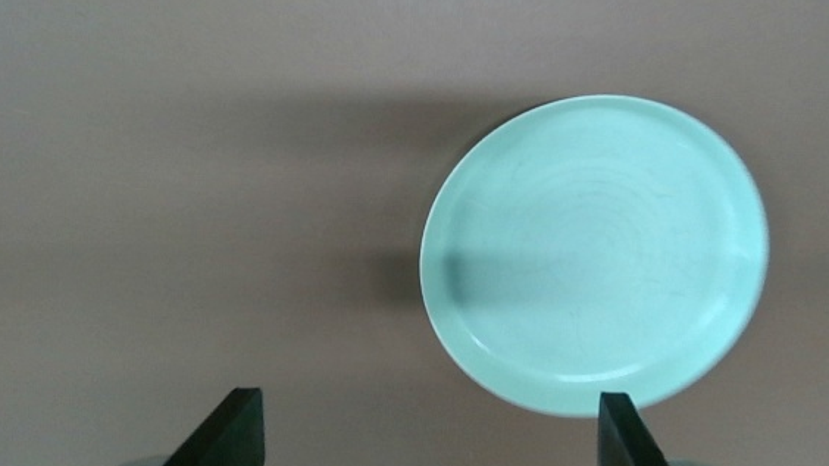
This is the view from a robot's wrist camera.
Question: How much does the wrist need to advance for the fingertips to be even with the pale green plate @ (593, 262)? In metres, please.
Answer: 0.159 m

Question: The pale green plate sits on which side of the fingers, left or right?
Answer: Right

